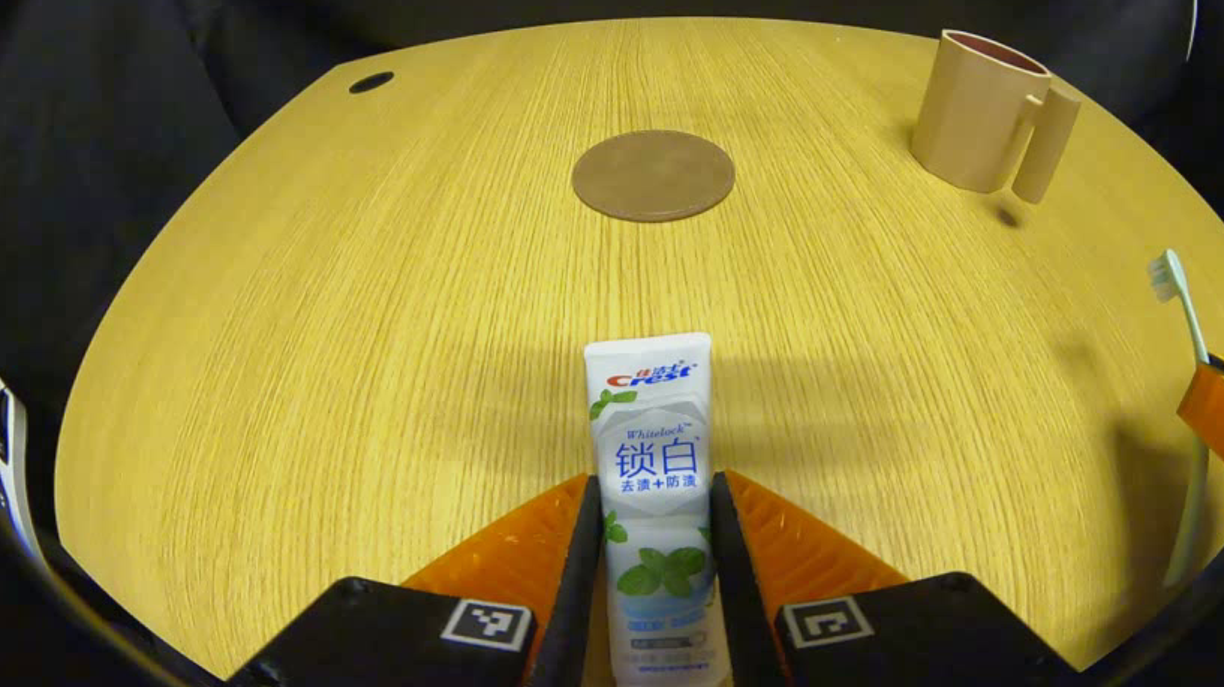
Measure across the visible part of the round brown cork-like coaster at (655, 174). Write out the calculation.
Real size ≈ 9.0 cm
Edge pixels: (573, 175), (733, 175)
Apparent size = 733 - 573 = 160 px
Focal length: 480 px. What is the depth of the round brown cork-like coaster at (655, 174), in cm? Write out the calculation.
Depth = focal length · real size / apparent size = 480 · 9.0 / 160 = 27.0 cm
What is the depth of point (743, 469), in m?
0.150
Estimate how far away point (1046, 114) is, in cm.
17.4
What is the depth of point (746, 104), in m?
0.328
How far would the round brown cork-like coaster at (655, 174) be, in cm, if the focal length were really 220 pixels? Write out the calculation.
Depth = focal length · real size / apparent size = 220 · 9.0 / 160 = 12.4 cm
